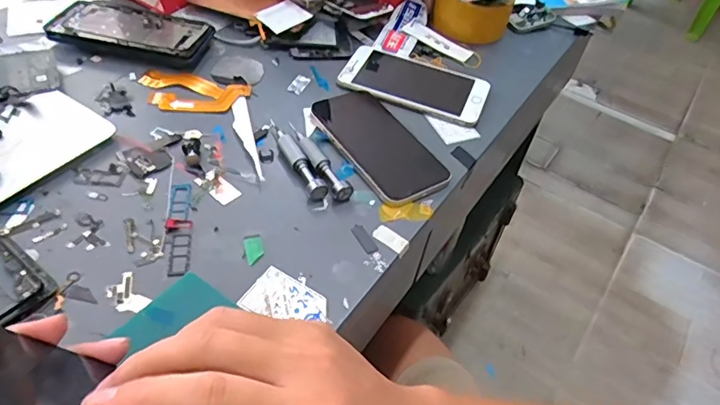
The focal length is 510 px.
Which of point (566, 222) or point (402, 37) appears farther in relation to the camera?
point (566, 222)

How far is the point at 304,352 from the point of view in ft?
0.78

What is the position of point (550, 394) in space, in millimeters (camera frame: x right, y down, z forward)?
(411, 415, 1098)

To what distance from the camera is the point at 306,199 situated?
16.90 inches

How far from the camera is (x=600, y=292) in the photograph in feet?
4.27

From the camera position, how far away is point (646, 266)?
1347 millimetres

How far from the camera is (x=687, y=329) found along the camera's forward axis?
1.22 metres

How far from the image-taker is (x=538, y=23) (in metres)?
0.67

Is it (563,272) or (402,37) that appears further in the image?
(563,272)

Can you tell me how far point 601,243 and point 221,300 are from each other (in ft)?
4.29

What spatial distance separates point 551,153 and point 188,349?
1616 millimetres

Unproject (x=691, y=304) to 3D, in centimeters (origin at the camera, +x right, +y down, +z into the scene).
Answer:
(83.1, 25.5, 127.8)

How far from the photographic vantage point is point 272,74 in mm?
549

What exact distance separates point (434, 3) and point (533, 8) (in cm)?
13.8

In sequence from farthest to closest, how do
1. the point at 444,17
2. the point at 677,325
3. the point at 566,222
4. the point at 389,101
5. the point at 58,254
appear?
the point at 566,222 > the point at 677,325 > the point at 444,17 > the point at 389,101 > the point at 58,254

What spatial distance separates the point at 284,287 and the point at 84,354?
13.5cm

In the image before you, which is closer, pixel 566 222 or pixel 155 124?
pixel 155 124

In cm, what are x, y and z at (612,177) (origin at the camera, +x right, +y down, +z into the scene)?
(79.6, -8.0, 160.5)

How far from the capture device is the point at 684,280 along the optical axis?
133.2cm

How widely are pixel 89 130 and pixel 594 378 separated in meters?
1.11

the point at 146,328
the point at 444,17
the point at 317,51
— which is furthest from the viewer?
the point at 444,17

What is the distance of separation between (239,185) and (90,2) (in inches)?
13.02

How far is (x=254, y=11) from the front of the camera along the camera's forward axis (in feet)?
1.98
